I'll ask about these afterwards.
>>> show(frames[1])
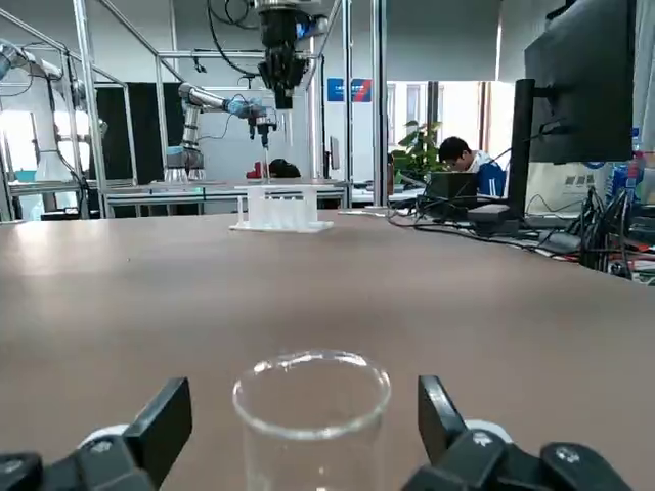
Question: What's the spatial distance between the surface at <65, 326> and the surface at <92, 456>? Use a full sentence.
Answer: The 3D distance between the surface at <65, 326> and the surface at <92, 456> comes to 0.294 meters.

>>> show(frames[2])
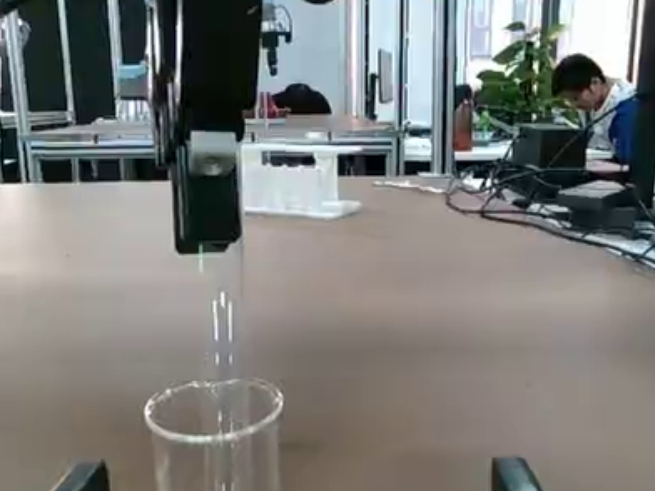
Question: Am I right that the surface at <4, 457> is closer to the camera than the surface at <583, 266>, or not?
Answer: yes

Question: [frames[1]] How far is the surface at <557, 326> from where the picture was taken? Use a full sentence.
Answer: The distance between the lens and the surface at <557, 326> is 0.311 meters.

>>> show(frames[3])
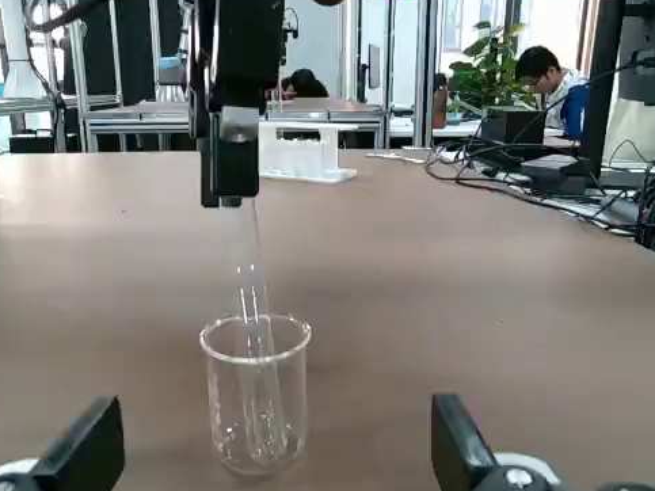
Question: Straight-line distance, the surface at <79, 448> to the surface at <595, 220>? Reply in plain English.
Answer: Straight-line distance, the surface at <79, 448> to the surface at <595, 220>: 0.680 meters.

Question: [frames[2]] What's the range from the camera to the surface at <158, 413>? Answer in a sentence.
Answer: The distance from the camera to the surface at <158, 413> comes out to 0.239 meters.

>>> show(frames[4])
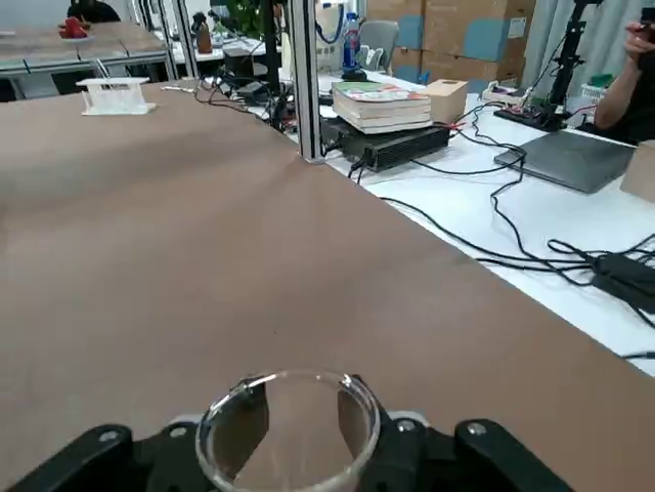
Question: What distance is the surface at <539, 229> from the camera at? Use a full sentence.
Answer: The camera sees the surface at <539, 229> at a depth of 0.657 meters.

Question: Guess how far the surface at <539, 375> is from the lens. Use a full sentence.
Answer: Measured from the camera, the surface at <539, 375> is 0.411 meters away.

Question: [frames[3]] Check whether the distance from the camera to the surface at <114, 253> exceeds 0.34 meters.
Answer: yes

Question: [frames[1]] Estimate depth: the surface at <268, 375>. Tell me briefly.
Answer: The surface at <268, 375> sits 0.241 meters from the camera.

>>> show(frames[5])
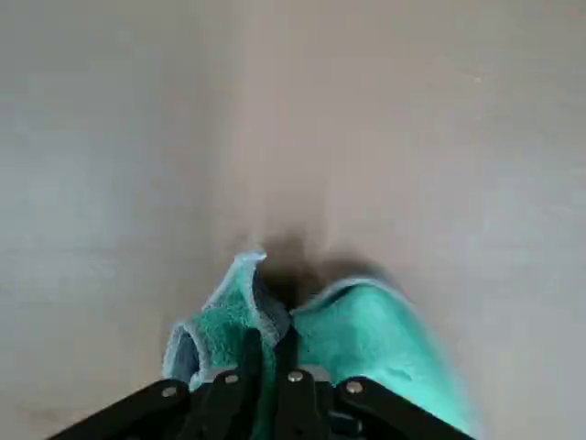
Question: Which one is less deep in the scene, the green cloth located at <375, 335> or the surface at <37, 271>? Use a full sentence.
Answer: Between the green cloth located at <375, 335> and the surface at <37, 271>, the one closer to the camera is the green cloth located at <375, 335>.

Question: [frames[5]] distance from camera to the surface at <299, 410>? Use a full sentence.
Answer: The z-distance from the camera to the surface at <299, 410> is 0.085 meters.

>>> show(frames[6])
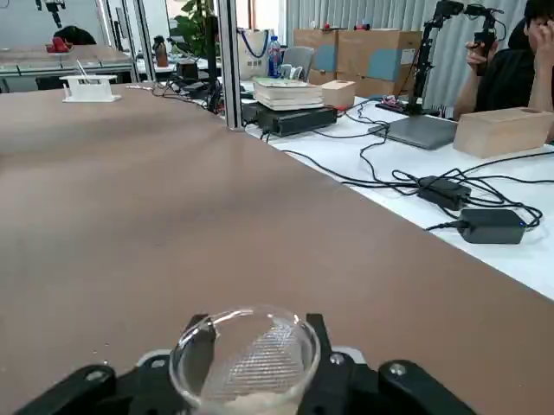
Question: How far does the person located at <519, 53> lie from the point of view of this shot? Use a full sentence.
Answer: The distance between the lens and the person located at <519, 53> is 1.415 meters.

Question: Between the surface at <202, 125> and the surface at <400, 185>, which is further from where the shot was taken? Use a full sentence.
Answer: Between the surface at <400, 185> and the surface at <202, 125>, the one lying at greater depth is the surface at <202, 125>.

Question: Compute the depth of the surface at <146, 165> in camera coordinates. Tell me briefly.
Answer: The surface at <146, 165> sits 0.797 meters from the camera.

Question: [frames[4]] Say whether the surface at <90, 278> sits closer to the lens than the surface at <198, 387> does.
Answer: no

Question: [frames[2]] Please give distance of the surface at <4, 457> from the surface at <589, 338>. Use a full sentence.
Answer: The distance of the surface at <4, 457> from the surface at <589, 338> is about 0.372 meters.

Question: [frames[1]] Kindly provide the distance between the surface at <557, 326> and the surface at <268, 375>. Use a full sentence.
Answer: The distance from the surface at <557, 326> to the surface at <268, 375> is 0.229 meters.

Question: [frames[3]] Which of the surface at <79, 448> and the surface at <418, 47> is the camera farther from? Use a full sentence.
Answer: Measured from the camera, the farther of the surface at <79, 448> and the surface at <418, 47> is the surface at <418, 47>.

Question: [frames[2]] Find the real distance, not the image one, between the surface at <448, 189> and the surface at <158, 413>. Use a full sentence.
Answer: The straight-line distance between the surface at <448, 189> and the surface at <158, 413> is 1.027 meters.

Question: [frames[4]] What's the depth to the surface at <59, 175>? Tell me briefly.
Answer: The surface at <59, 175> is at a depth of 0.913 meters.

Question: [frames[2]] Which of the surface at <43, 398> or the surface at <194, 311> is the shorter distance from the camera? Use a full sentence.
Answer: Comparing the surface at <43, 398> and the surface at <194, 311>, the smaller distance from the camera belongs to the surface at <43, 398>.

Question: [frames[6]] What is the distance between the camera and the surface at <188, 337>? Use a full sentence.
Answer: Looking through the camera, the surface at <188, 337> is about 0.125 meters away.

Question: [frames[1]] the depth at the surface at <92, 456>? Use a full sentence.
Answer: The camera sees the surface at <92, 456> at a depth of 0.094 meters.

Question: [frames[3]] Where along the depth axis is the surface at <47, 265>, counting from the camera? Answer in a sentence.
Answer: The distance from the camera to the surface at <47, 265> comes out to 0.494 meters.

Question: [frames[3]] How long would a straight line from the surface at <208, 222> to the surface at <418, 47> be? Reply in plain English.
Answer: Straight-line distance, the surface at <208, 222> to the surface at <418, 47>: 0.922 meters.

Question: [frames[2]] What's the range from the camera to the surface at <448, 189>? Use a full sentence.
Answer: The picture puts the surface at <448, 189> at a depth of 1.211 meters.

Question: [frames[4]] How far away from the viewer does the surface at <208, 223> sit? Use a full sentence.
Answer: The z-distance from the camera to the surface at <208, 223> is 0.699 meters.

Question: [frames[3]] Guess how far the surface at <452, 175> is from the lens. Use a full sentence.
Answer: The distance from the camera to the surface at <452, 175> is 1.020 meters.

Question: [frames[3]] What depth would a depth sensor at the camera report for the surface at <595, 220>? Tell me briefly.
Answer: The scene depth at the surface at <595, 220> is 0.666 meters.

